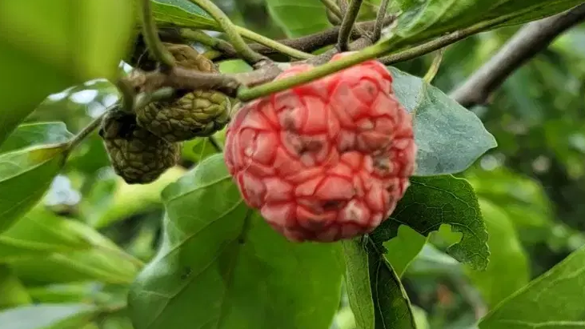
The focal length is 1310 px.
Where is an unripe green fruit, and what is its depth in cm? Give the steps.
Pixel: (188, 105)
Endpoints: (170, 139), (211, 60)
Apparent size = sqrt((211 - 170)^2 + (139 - 60)^2) = 89 px
True size ≈ 1.2 cm
Depth = focal length * true size / apparent size = 1310 * 1.2 / 89 = 17.7 cm
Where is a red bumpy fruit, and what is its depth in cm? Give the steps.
Pixel: (324, 154)
Endpoints: (238, 185), (410, 120)
Apparent size = sqrt((410 - 238)^2 + (185 - 120)^2) = 184 px
True size ≈ 2.4 cm
Depth = focal length * true size / apparent size = 1310 * 2.4 / 184 = 17.1 cm
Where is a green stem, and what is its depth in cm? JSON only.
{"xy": [226, 22], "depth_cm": 16.9}
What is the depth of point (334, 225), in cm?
16.8
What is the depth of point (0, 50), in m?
0.115
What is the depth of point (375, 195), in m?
0.168
